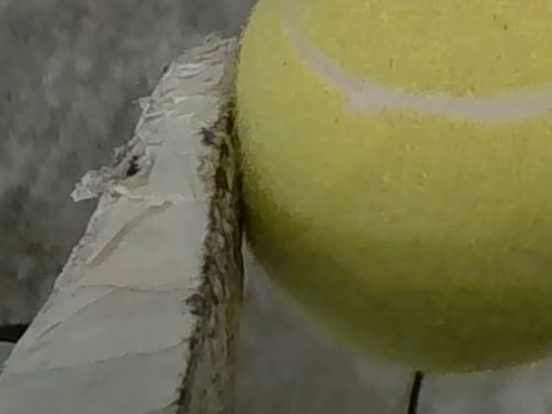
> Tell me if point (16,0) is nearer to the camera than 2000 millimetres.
yes
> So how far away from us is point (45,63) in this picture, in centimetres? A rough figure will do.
approximately 76 centimetres
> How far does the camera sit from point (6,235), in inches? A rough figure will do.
approximately 29 inches
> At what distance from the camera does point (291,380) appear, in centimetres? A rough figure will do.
approximately 68 centimetres
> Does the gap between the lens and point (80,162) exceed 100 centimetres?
no
